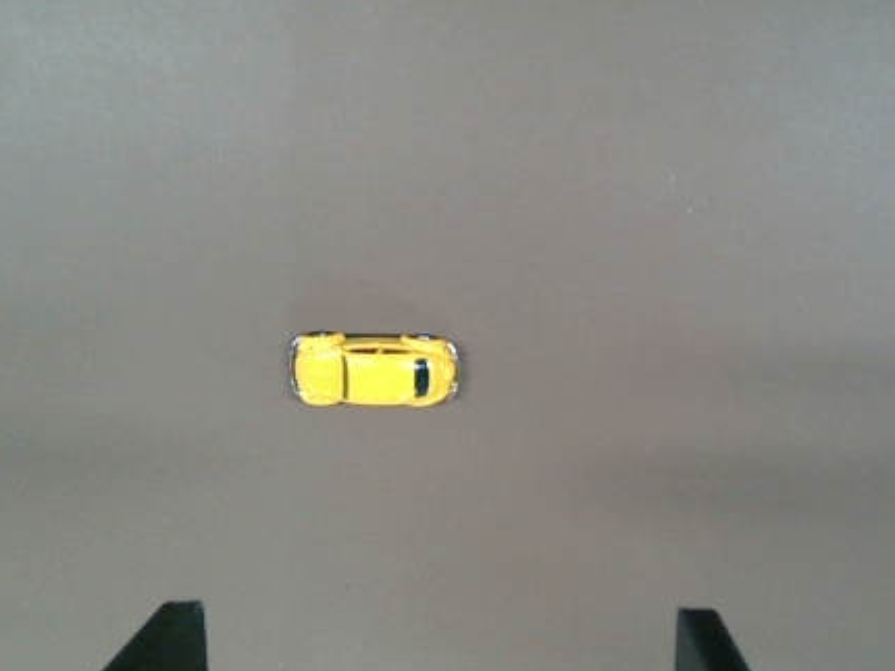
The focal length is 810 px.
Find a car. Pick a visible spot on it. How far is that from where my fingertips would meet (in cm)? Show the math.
Where the fingertips would meet: pixel (447, 626), depth ≈ 16.4 cm
Car: pixel (373, 371), depth ≈ 51.0 cm
Forward = object depth - fingertip depth = 51.0 - 16.4 = 34.6 cm
Right of the fingertips ≈ -6.9 cm
Down from the fingertips ≈ -3.5 cm
Straight-line distance = √(forward² + right² + down²) = √(34.6² + (-6.9)² + (-3.5)²) = 35.5 cm
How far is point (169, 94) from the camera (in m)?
0.51
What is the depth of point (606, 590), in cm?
57.7
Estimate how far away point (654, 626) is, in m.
0.58
